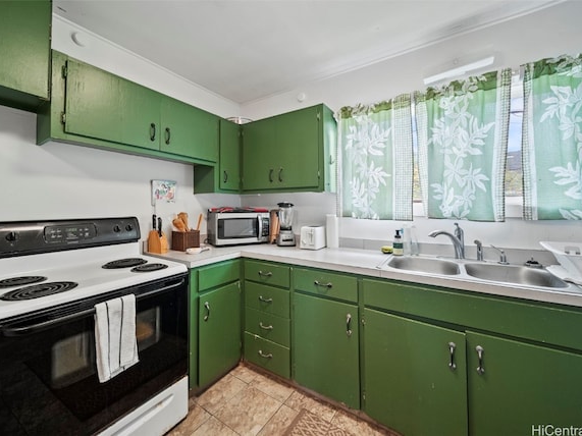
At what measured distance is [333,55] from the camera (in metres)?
2.03

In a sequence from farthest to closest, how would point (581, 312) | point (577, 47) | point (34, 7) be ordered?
point (577, 47), point (34, 7), point (581, 312)

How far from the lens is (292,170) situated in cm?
216

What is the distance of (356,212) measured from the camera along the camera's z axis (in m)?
2.05

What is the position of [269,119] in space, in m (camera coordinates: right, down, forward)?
(-0.20, -0.92, 2.28)

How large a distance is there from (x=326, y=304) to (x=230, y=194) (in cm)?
151

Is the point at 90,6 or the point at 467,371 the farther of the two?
the point at 90,6

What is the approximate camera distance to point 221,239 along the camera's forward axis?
2126mm

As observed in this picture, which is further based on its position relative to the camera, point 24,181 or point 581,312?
point 24,181

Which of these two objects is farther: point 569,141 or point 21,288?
point 569,141

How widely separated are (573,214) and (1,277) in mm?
3104

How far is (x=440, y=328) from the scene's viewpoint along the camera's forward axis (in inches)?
49.2

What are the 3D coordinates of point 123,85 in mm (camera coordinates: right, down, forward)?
(-1091, -869, 1585)

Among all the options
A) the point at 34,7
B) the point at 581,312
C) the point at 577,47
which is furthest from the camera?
the point at 577,47

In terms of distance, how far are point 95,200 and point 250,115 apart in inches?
70.2

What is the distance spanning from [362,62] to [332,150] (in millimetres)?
764

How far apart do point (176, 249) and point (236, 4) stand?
176 centimetres

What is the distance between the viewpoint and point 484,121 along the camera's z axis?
5.22ft

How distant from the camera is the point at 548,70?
4.69ft

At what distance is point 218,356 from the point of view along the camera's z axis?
1784 mm

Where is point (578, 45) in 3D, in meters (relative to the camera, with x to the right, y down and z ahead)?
(1.67, -1.00, 1.42)

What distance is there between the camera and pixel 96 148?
1.69m

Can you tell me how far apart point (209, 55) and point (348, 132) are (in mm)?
1295
